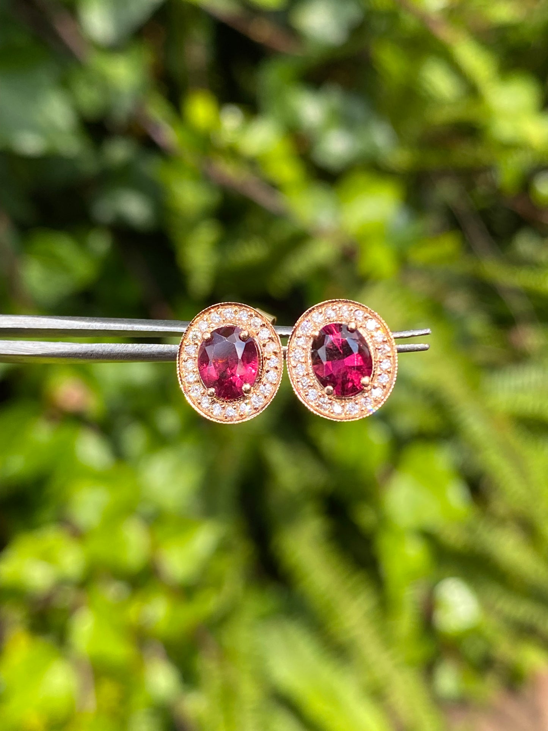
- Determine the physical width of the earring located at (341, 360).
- 0.4 inches
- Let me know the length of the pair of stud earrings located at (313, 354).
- 0.8 inches
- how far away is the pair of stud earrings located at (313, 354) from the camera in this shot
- 2.7 inches
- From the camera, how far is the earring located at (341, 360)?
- 2.7 inches
